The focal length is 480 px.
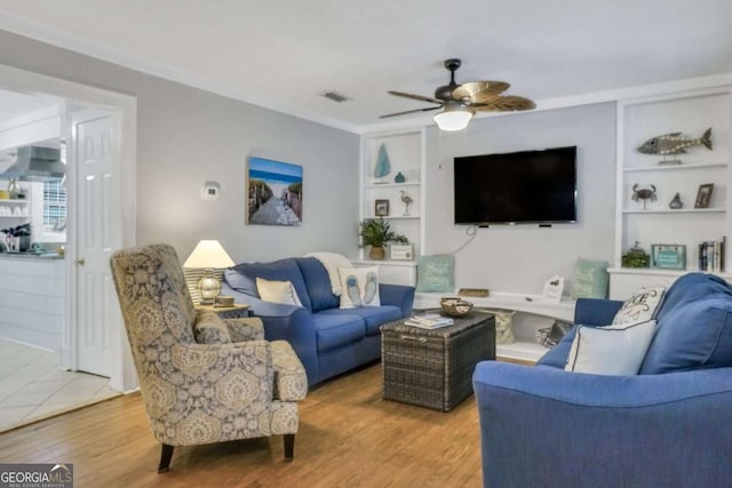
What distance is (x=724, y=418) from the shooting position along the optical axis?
1.34 meters

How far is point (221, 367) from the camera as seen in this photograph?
2.30 metres

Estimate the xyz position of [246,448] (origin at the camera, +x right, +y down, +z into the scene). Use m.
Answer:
(-0.64, 1.10, 2.60)

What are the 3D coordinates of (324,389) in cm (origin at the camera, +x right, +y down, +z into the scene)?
(-31, 109, 362)

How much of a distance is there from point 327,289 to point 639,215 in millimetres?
2918

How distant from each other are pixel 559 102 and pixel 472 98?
177 cm

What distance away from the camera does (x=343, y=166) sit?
222 inches

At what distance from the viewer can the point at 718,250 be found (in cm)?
393

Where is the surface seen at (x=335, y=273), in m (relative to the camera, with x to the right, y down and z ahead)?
(-0.29, 0.28, 4.60)

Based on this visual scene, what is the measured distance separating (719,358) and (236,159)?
379cm

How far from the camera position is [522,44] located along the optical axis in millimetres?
3248

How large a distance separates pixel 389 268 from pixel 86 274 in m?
2.97

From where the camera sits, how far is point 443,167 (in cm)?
531

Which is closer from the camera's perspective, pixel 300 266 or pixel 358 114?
pixel 300 266

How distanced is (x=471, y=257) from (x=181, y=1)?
3.62m

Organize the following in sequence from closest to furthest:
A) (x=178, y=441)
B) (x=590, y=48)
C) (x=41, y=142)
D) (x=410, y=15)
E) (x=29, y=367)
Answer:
1. (x=178, y=441)
2. (x=410, y=15)
3. (x=590, y=48)
4. (x=29, y=367)
5. (x=41, y=142)

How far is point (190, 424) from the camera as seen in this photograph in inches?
90.4

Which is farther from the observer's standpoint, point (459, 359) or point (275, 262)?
point (275, 262)

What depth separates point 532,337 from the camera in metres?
4.80

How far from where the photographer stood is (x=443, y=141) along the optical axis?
5309 millimetres

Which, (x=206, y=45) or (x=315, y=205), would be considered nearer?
(x=206, y=45)

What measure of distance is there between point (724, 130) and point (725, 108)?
187 mm

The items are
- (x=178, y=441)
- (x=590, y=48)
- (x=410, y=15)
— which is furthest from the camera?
(x=590, y=48)
